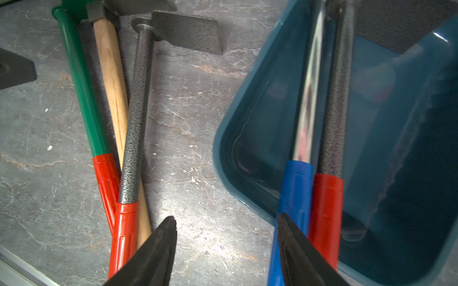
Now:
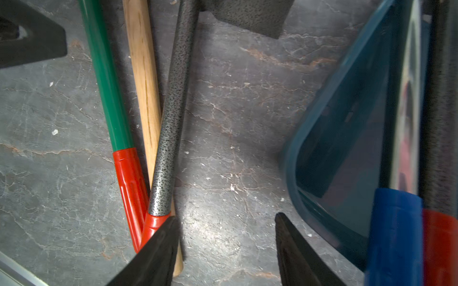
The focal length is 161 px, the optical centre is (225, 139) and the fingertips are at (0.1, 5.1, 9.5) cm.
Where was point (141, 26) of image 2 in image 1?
[111, 57]
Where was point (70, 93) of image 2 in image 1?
[61, 115]
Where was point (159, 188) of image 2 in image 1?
[125, 181]
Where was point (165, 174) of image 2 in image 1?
[130, 169]
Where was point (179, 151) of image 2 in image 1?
[147, 153]
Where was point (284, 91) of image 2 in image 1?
[230, 96]
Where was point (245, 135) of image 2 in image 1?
[201, 134]
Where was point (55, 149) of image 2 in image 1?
[50, 162]
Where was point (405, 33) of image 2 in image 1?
[311, 41]
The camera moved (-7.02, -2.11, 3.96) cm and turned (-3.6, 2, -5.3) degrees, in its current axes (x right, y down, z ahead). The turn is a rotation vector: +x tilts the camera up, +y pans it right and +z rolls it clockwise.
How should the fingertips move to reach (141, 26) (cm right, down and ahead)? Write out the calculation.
Match in image 1: (111, 57)
Lens distortion: small
With the camera's turn undone = (111, 57) rotated by (3.6, -2, 5.3) degrees = (107, 30)
Disparity in x = 107 - 141 = -34 px
Pixels from centre = 107 - 225 = -118 px
Depth = (focal length * move right - pixels from centre * move ahead) / disparity = (161 * (-7.02) - (-118) * 3.96) / (-34) = (-1130.22 - (-467.28)) / (-34) = -662.94 / (-34) = 19.5 cm
Right of the camera ≈ -10.2 cm
Down from the camera ≈ -12.9 cm
From the fingertips = (right, down, depth) - fingertips = (-10.2, -12.9, 19.5) - (0.1, 5.1, 9.5) = (-10.3, -18.0, 10.0) cm
Between the fingers? no
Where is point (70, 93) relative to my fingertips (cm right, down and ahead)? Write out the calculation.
Match in image 1: (61, 115)
Lens distortion: small
With the camera's turn undone = (61, 115) rotated by (3.6, -2, 5.3) degrees = (50, 87)
Disparity in x = 50 - 70 = -20 px
Pixels from centre = 50 - 225 = -175 px
Depth = (focal length * move right - pixels from centre * move ahead) / disparity = (161 * (-7.02) - (-175) * 3.96) / (-20) = (-1130.22 - (-693)) / (-20) = -437.22 / (-20) = 21.9 cm
Right of the camera ≈ -21.3 cm
Down from the camera ≈ -5.9 cm
From the fingertips = (right, down, depth) - fingertips = (-21.3, -5.9, 21.9) - (0.1, 5.1, 9.5) = (-21.4, -11.0, 12.4) cm
Between the fingers? no
